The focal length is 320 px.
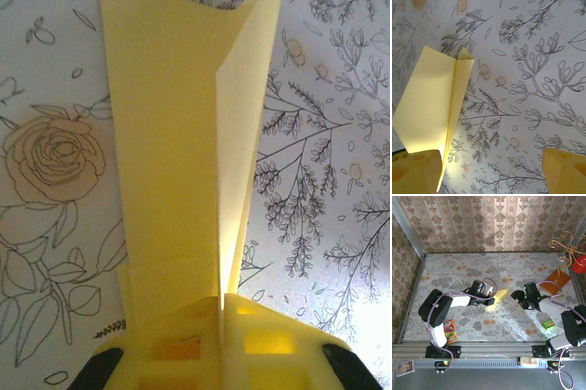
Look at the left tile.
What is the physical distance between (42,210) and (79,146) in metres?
0.022

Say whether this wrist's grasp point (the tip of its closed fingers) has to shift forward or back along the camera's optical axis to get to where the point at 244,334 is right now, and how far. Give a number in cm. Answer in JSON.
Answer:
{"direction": "back", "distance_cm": 2.4}

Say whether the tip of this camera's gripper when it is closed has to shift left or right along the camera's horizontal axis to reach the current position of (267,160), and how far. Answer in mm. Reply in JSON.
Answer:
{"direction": "right", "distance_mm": 23}

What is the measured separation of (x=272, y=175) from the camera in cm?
13.3

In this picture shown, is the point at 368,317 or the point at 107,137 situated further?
the point at 368,317

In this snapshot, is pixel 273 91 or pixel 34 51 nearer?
pixel 34 51

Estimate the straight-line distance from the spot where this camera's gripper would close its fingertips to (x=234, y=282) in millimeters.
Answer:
22

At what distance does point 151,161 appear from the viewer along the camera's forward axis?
10.2cm

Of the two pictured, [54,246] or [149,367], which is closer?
[149,367]

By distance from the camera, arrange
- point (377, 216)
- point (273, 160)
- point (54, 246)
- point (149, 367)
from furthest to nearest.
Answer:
point (377, 216) > point (273, 160) > point (54, 246) > point (149, 367)

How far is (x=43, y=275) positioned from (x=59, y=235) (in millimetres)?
11

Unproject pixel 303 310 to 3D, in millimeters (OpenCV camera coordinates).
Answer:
(46, 49, 129)

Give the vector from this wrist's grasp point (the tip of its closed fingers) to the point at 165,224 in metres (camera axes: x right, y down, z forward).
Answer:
(-0.017, -0.025, 0.008)

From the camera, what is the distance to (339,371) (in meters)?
0.053

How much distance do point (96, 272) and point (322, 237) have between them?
98mm

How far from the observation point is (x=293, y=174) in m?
0.138

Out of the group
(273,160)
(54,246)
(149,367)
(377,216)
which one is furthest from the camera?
(377,216)

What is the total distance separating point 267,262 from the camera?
12.5cm

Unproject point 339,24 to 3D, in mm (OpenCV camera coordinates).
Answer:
(81, -96, 171)

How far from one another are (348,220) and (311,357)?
4.29 inches

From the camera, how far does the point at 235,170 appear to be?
4.59 inches

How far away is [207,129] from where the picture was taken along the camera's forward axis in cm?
10.9

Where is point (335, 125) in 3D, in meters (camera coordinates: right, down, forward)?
(0.072, -0.035, 0.157)

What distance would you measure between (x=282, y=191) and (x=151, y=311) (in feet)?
0.242

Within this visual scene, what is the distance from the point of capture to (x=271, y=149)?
134mm

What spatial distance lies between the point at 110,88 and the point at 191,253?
2.36 inches

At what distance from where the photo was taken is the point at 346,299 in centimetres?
14.2
